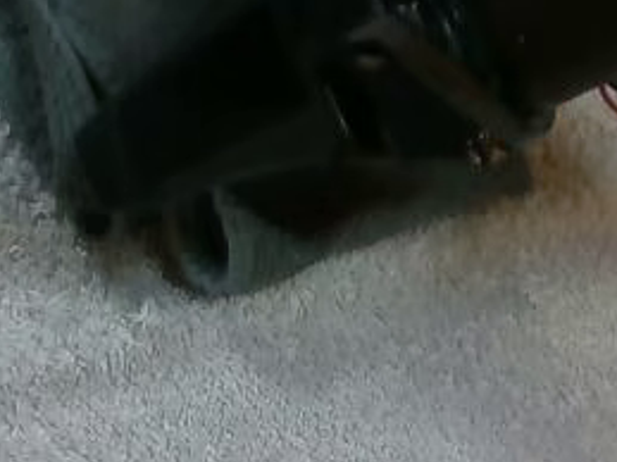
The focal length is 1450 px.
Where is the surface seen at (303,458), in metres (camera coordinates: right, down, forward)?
(-0.001, 0.054, 0.342)

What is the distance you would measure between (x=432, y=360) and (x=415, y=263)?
27mm

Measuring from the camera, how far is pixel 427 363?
370 mm

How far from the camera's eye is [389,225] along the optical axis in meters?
0.38

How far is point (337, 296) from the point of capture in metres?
0.36

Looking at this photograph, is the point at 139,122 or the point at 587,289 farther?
the point at 587,289

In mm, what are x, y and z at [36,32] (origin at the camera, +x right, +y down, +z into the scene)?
(-63, -47, 341)

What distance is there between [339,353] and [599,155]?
0.393ft

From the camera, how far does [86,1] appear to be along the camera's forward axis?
13.57 inches

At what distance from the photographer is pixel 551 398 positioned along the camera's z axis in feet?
1.26

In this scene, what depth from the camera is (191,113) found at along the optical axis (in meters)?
0.28

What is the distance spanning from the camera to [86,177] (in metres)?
0.32

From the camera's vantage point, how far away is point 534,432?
1.242ft

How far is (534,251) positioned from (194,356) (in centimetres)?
11.3

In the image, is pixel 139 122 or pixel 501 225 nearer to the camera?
pixel 139 122

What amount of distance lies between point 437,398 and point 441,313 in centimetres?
2.4

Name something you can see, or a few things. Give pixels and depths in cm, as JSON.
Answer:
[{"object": "crumpled towel", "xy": [127, 10], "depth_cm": 34.8}]

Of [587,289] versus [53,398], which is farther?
[587,289]
